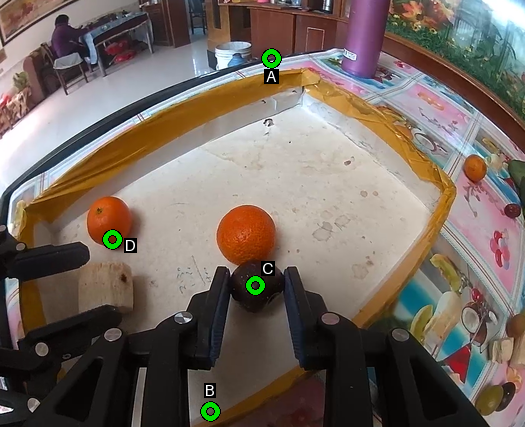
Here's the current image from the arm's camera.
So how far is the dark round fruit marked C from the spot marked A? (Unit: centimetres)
35.6 cm.
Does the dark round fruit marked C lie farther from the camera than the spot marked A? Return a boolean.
False
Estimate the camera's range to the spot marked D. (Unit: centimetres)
13.5 cm.
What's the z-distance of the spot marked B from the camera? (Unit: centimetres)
9.2 cm.
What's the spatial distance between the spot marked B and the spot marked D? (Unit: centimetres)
12.4 cm.
